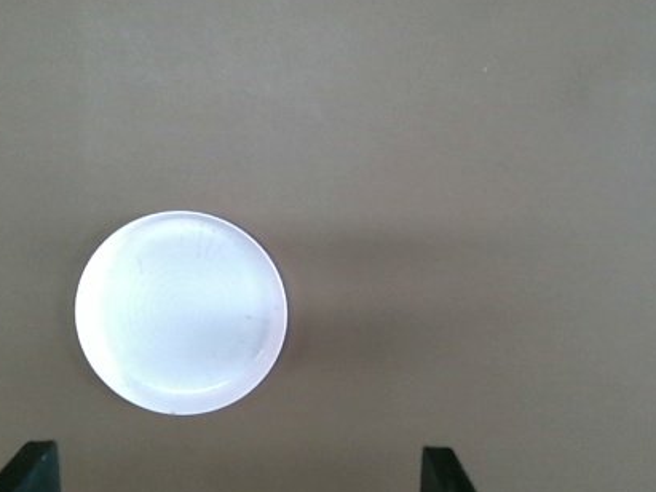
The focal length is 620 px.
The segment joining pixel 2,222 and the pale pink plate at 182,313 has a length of 17.7 cm.
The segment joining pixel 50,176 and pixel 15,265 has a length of 8.7 cm.
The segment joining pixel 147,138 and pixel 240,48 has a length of 11.1 cm.
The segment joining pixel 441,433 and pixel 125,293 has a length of 32.4 cm.
